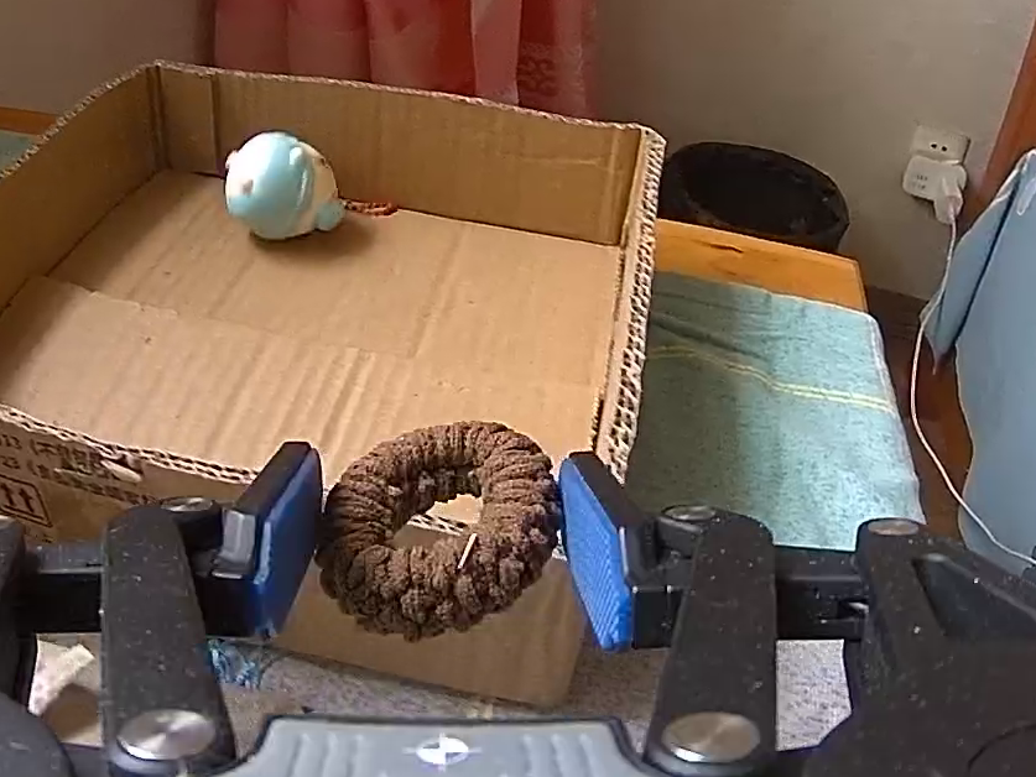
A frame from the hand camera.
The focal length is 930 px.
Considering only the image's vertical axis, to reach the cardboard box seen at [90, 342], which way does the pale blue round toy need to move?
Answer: down
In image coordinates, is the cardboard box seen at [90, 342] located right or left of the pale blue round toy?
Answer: left
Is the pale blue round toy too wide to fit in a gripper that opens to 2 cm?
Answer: yep
